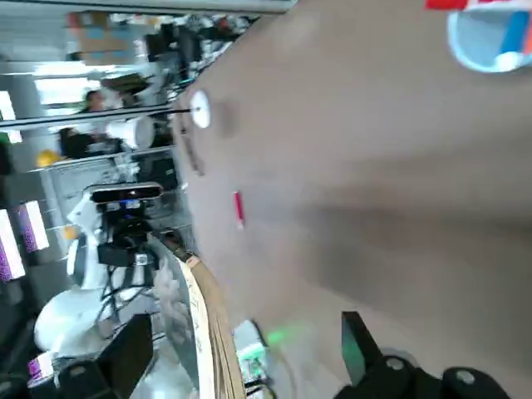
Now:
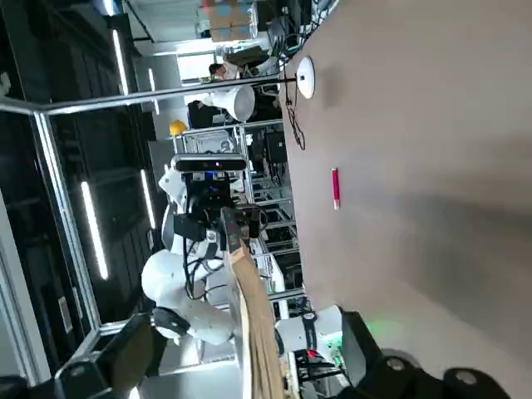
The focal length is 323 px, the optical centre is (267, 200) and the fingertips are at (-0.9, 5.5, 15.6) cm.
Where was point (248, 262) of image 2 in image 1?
[202, 266]
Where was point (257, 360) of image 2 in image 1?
[219, 359]
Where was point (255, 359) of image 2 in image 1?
[217, 358]
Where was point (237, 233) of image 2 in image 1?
[180, 248]
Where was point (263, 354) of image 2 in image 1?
[223, 353]
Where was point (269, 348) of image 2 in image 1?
[229, 347]
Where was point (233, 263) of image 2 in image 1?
[191, 268]
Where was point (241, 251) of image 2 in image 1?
[194, 259]
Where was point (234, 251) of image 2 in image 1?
[187, 260]
